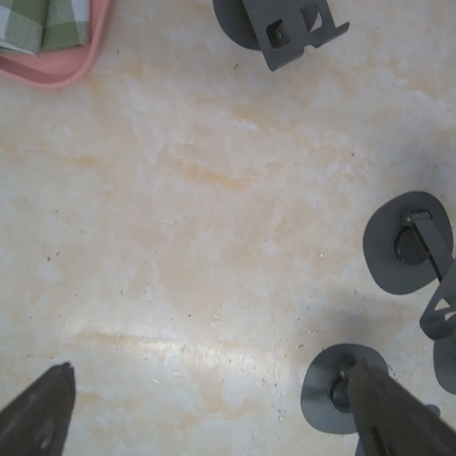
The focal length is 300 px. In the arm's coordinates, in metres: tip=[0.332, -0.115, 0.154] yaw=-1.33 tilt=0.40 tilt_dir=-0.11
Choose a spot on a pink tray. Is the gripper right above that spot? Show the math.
Pink tray: pixel (55, 70)
Spot straight below the gripper: (179, 256)
Error right in the image ≈ -0.085 m
Error up in the image ≈ 0.128 m
Image right, in the arm's axes = (cos(yaw), sin(yaw)) = (cos(-1.33), sin(-1.33)) = (0.238, -0.971)
Image up, in the arm's axes = (-sin(yaw), cos(yaw)) = (0.971, 0.238)
Move = error right × image right + error up × image up = -0.085 × (0.238, -0.971) + 0.128 × (0.971, 0.238) = (0.104, 0.113) m
Goal = tip + move = (0.332, -0.115) + (0.104, 0.113) = (0.436, -0.002) m
Distance to move = √(0.104² + 0.113²) = 0.154 m
Lined up (within 0.02 m)? 0.154 ≥ 0.02, so no
